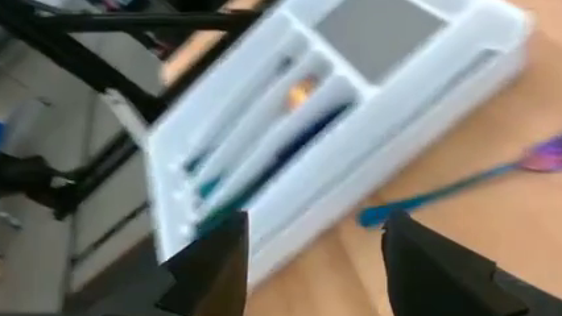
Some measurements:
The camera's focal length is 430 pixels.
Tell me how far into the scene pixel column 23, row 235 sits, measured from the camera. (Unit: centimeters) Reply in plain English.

The z-distance from the camera to pixel column 23, row 235 is 319.9cm.

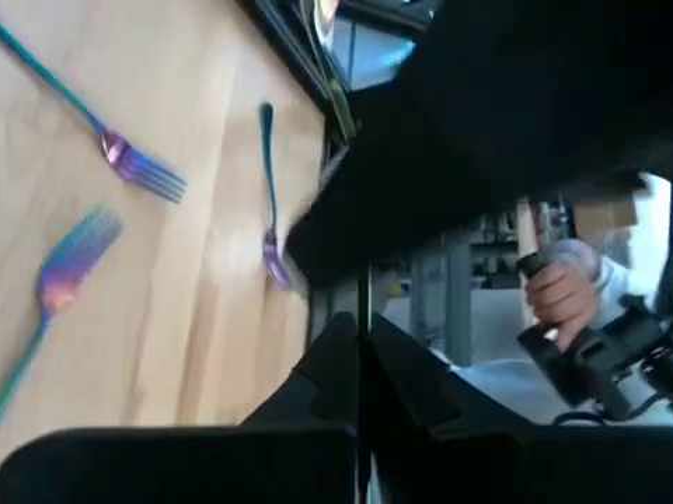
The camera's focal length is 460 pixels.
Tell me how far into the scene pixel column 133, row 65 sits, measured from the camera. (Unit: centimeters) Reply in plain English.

The z-distance from the camera to pixel column 133, row 65 is 32.3cm.

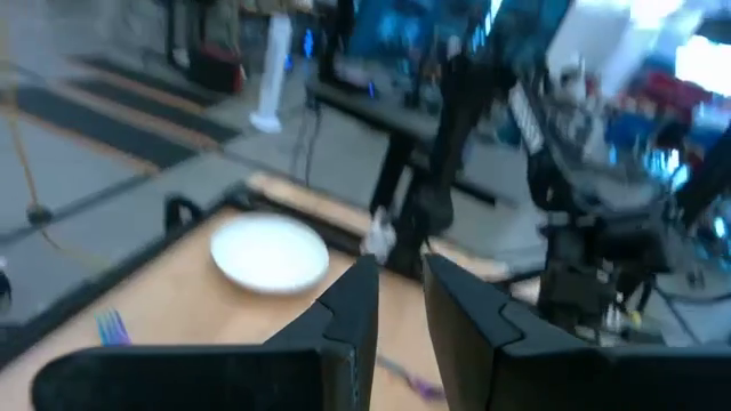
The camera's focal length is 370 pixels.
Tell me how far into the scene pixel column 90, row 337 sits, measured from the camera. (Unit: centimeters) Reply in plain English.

The z-distance from the camera to pixel column 90, row 337 is 43.4cm.

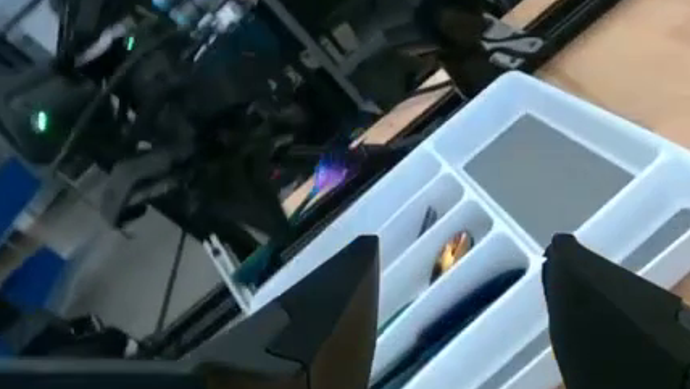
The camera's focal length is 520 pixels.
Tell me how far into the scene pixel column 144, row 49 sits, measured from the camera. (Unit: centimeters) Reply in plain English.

The z-distance from the camera to pixel column 144, row 49 is 41.5cm.

